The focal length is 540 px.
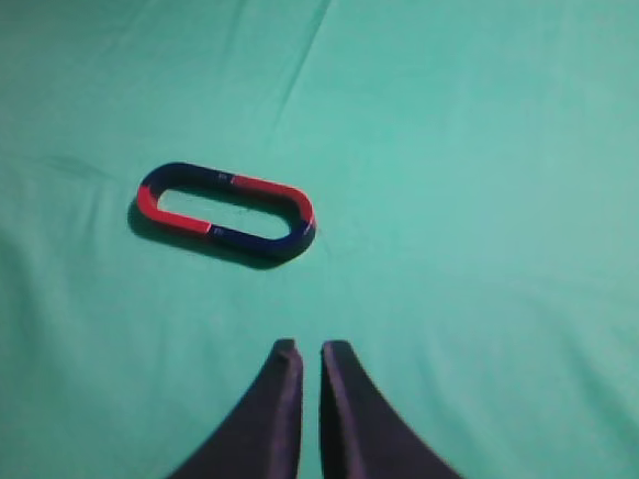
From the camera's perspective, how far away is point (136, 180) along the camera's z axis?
0.490 metres

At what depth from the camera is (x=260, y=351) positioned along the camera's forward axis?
1.332 ft

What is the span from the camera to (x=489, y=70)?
0.491 metres

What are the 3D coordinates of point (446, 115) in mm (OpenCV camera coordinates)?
(113, -110, 477)

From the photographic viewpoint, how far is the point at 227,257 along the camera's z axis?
443 mm

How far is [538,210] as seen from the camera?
0.428 m

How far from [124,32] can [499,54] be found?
15.41 inches

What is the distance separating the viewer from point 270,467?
0.233 feet

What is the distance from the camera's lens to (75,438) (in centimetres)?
38.5

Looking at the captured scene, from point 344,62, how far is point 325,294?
239 millimetres

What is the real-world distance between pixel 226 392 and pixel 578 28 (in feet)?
1.455

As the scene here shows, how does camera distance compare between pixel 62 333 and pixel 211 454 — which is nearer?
pixel 211 454

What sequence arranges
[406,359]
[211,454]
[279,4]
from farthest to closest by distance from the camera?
[279,4]
[406,359]
[211,454]

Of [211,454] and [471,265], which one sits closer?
[211,454]

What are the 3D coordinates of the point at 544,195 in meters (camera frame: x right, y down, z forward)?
(0.179, -0.036, 0.433)

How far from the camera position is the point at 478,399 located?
0.375m

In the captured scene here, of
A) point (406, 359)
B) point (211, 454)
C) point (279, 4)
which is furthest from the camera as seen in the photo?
point (279, 4)

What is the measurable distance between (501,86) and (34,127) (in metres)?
0.451

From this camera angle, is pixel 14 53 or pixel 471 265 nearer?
pixel 471 265

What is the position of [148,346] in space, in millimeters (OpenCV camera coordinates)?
(-130, 81, 414)

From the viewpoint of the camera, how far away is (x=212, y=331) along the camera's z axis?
0.417 metres

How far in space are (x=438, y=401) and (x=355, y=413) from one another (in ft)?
1.027

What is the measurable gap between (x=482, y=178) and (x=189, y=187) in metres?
0.253
